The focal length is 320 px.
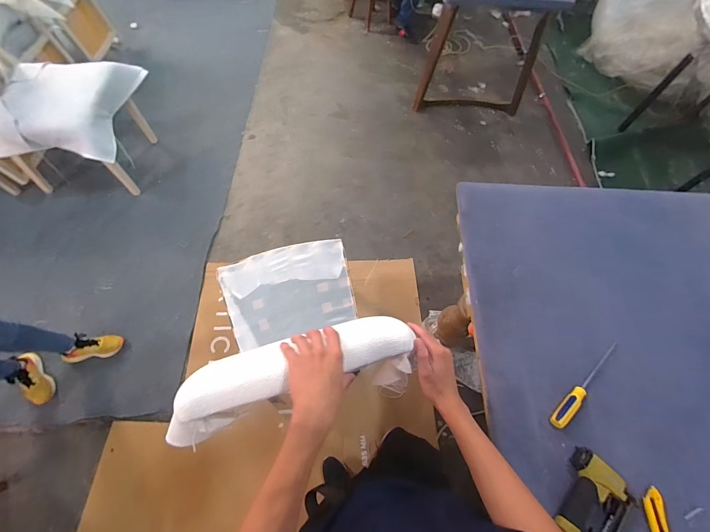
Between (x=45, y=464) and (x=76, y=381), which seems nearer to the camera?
(x=45, y=464)

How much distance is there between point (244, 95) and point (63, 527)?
2.57 m

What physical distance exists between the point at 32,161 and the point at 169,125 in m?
0.75

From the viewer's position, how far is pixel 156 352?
151.7cm

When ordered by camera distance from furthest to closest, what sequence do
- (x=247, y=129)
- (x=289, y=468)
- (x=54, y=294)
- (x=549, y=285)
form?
(x=247, y=129), (x=54, y=294), (x=549, y=285), (x=289, y=468)

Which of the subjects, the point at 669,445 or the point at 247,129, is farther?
the point at 247,129

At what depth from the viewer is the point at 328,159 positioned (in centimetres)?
211.1

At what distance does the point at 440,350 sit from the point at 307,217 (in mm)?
1433

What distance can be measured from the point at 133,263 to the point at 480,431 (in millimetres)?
1807

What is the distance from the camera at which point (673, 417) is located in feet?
2.46

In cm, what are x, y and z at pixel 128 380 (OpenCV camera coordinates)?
(-102.4, 51.7, 145.1)

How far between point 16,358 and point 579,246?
2.22m

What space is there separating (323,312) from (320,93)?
1.92 metres

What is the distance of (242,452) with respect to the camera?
137.4 centimetres

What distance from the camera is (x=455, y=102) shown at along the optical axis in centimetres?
240.3

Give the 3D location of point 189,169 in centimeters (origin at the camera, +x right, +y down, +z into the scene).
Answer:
(-104.6, -61.1, 203.4)

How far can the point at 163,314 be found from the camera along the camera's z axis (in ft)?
5.17

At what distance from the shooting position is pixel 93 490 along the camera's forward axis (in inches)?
50.20

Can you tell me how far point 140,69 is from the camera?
5.906 ft

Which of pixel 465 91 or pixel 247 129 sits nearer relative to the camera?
pixel 247 129

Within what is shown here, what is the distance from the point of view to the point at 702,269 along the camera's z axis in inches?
37.19

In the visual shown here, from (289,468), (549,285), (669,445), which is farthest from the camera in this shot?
(549,285)

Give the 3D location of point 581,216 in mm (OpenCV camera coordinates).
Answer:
(739, -162, 1050)
